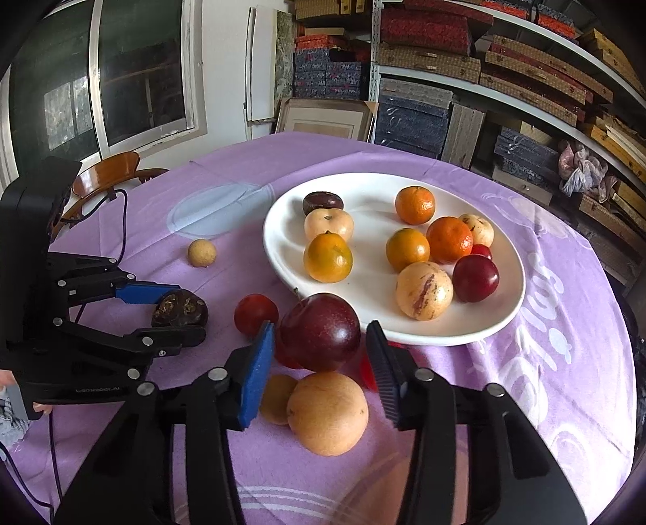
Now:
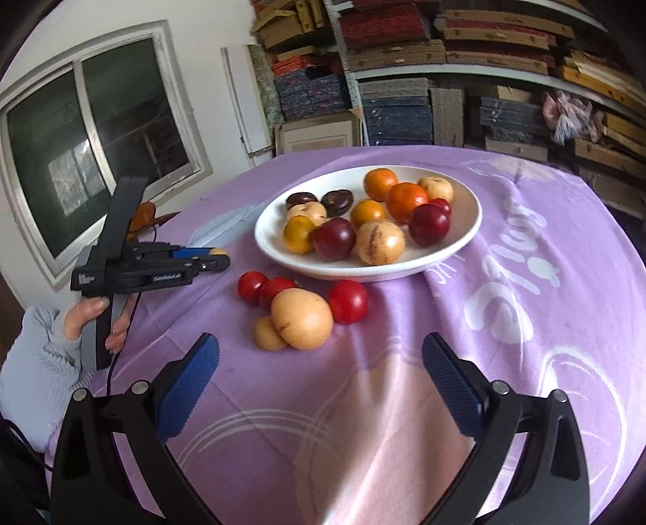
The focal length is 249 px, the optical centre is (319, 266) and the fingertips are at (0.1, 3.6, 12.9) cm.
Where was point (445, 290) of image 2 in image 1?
[486, 363]
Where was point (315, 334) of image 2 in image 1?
[347, 441]
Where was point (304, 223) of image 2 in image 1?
[338, 246]
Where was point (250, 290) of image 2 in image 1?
[251, 319]
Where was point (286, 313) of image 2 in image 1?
[311, 414]
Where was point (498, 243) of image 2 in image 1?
[525, 306]
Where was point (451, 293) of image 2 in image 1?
[488, 364]
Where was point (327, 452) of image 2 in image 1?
out of view
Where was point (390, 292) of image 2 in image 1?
[433, 357]
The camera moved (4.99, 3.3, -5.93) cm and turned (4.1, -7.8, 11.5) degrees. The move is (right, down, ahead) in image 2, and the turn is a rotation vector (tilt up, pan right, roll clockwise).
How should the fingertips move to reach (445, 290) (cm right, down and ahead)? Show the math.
Match in image 1: (486, 363)
Lens distortion: too large to triangulate
Estimated depth: about 17.6 cm
Right of the camera: about 9.9 cm
Down from the camera: about 1.9 cm
From the fingertips = (right, down, depth) - fingertips = (9.9, 1.9, 17.6) - (0.1, 3.6, 12.9) = (9.8, -1.7, 4.7) cm
Between the fingers? no
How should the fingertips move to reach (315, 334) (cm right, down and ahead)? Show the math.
Match in image 1: (347, 441)
Lens distortion: large, but it has little effect on this depth
Corrected for the turn = (347, 441) rotated by (-4.1, 7.8, -11.5) degrees = (424, 462)
Parallax in y = 462 - 334 = 128 px
Pixels from centre = 462 - 266 = 196 px
Depth = (focal length * move down - pixels from centre * move ahead) / parallax = (249 * 3.3 - 196 * (-5.93)) / 128 = (821.7 - (-1162.28)) / 128 = 1983.98 / 128 = 15.5 cm
Right of the camera: about -0.2 cm
Down from the camera: about 4.4 cm
From the fingertips = (right, down, depth) - fingertips = (-0.2, 4.4, 15.5) - (0.1, 3.6, 12.9) = (-0.3, 0.8, 2.6) cm
Between the fingers? no
